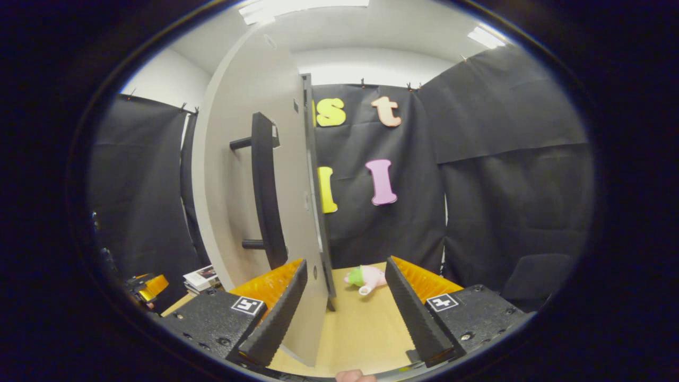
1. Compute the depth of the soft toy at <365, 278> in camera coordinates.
61.8 centimeters
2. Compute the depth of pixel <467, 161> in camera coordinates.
79.9 centimeters
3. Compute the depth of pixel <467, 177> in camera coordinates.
82.5 centimeters
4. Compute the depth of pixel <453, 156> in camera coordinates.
89.1 centimeters
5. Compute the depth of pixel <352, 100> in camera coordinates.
102.4 centimeters
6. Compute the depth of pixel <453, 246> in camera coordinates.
97.4 centimeters
